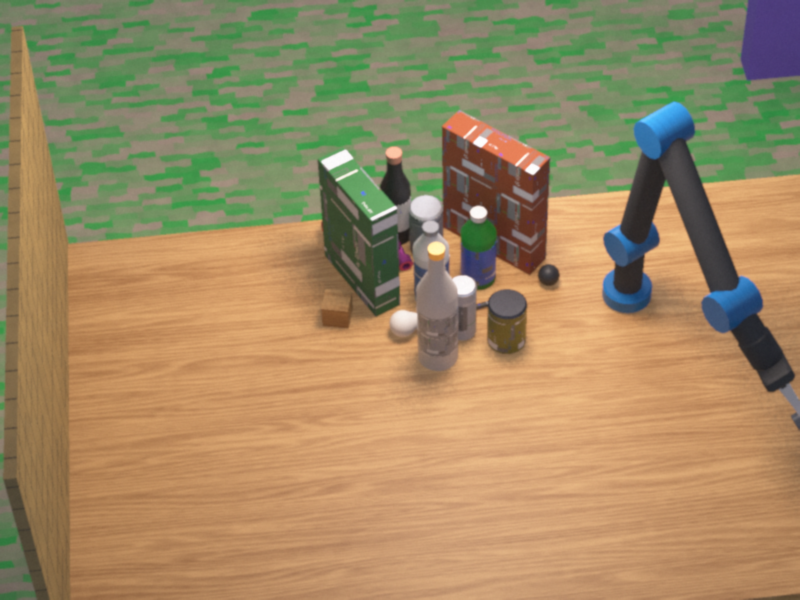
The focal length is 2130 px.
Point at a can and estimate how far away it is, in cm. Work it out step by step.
Position in the image: (506, 321)
Edges: (507, 289), (507, 353)
Size in the image = 353 - 289 = 64 px
Actual size ~ 12.4 cm
Depth = focal length * actual size / size in the image = 2130 * 12.4 / 64 = 412.7 cm
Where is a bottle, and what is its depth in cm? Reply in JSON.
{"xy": [397, 191], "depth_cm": 408.4}
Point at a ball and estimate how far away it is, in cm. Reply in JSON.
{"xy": [548, 275], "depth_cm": 408.6}
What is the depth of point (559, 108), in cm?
576.0
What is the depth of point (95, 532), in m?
3.768
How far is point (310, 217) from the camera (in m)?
5.520
